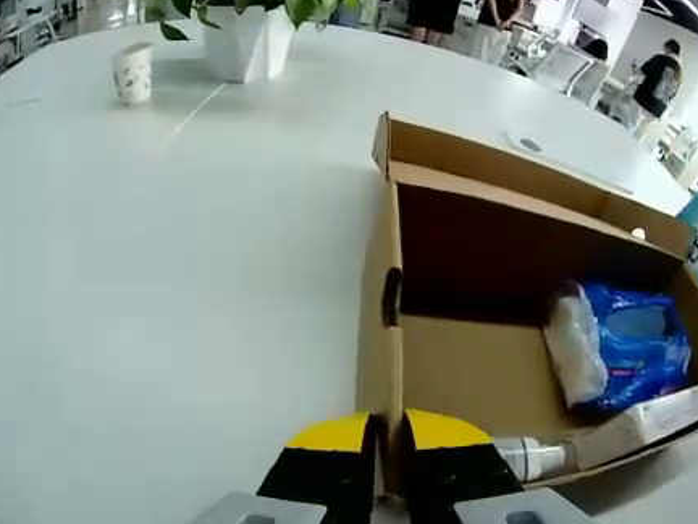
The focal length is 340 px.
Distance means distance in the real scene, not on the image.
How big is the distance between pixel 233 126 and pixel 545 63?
8.297ft

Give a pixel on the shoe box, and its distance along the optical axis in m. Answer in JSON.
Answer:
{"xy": [508, 314], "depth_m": 0.230}

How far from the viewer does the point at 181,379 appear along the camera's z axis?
0.602ft

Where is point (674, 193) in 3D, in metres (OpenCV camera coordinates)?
(0.843, -0.185, 0.572)

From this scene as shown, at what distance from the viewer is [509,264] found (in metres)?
0.21

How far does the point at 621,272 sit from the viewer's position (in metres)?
0.21

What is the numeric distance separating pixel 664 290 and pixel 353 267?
0.29 m

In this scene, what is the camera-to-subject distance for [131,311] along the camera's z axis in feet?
0.67

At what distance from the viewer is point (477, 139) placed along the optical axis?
0.45 m

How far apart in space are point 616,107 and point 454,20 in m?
2.13

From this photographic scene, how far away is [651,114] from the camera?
214.7 centimetres

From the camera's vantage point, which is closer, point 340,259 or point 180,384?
point 180,384

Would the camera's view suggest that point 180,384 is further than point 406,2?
No

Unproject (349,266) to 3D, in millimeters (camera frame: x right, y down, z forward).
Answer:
(1, 3, 259)

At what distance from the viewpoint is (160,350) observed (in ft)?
0.63

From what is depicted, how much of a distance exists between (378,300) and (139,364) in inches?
6.33

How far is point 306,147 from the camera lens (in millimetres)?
358

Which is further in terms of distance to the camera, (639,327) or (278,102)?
(278,102)
